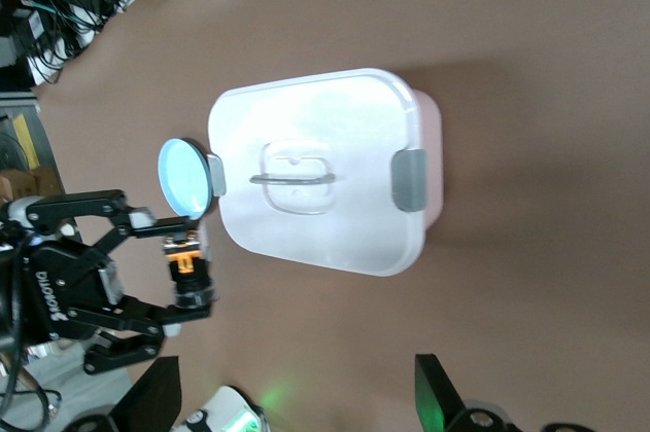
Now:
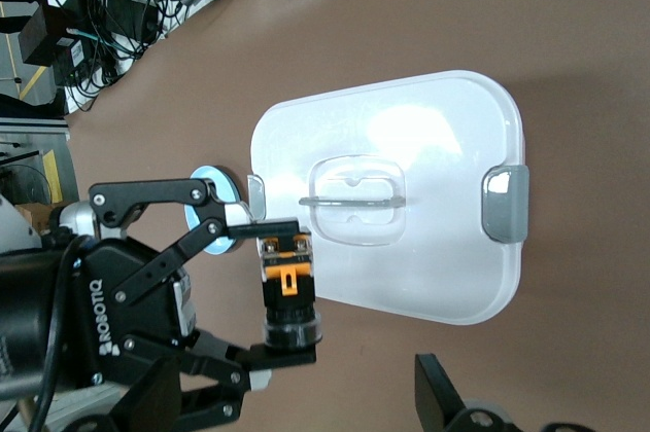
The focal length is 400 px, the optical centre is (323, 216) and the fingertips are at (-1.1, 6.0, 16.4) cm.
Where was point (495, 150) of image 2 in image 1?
[399, 137]
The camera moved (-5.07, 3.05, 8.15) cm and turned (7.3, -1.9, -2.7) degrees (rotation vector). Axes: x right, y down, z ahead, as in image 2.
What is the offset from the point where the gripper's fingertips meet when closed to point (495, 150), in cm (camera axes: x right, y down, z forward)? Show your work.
In image 1: (399, 137)
Lens distortion: small
Corrected for the turn = (399, 137) rotated by (-7.3, 1.9, 2.7) degrees = (414, 192)
Parallax in x = 414 − 495 = -81 px
Pixels from centre = 414 − 323 = 91 px
Depth = (focal length × move right − pixels from centre × move ahead) ÷ parallax = (400 × (-5.07) − 91 × 8.15) ÷ (-81) = (-2028 − 741.65) ÷ (-81) = -2769.65 ÷ (-81) = 34.2 cm
Right of the camera = (x − centre x) × depth ÷ focal length = (495 − 323) × 34.2 ÷ 400 = 14.7 cm
Down from the camera = (y − centre y) × depth ÷ focal length = (150 − 216) × 34.2 ÷ 400 = -5.6 cm
From the fingertips = (right, down, depth) − fingertips = (14.7, -5.6, 34.2) − (-1.1, 6.0, 16.4) = (15.8, -11.6, 17.8) cm
If I closed now, would that point be between the fingertips? no
